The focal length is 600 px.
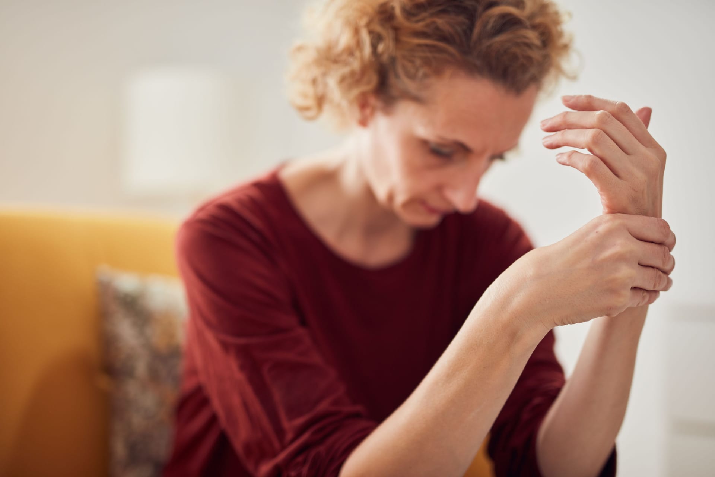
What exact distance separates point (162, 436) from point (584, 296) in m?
0.83

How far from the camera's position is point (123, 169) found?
2.12 meters

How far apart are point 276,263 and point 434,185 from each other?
277mm

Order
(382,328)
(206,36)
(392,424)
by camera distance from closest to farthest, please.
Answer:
(392,424) < (382,328) < (206,36)

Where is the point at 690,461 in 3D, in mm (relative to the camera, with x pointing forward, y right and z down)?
(747, 415, 277)

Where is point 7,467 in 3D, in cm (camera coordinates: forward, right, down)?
(93, -54, 35)

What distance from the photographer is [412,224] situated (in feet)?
2.93

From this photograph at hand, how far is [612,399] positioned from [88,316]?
2.91ft

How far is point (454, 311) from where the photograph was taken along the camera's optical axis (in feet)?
3.20

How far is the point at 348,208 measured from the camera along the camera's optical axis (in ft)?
3.43

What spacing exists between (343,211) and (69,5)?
5.10 ft

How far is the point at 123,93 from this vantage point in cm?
215

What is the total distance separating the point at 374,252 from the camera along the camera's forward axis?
1.04 meters

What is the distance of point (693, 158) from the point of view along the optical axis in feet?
2.62

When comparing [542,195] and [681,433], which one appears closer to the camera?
[681,433]

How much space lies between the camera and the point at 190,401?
1036mm

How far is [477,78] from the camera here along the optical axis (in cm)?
72

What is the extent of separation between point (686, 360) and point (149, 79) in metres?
1.78

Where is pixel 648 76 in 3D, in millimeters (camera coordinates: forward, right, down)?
(1043, 507, -281)

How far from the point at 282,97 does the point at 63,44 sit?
35.5 inches

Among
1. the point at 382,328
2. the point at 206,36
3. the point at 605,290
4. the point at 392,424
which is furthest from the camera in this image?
the point at 206,36

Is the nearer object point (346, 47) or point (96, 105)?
point (346, 47)

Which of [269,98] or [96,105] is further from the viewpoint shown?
[269,98]
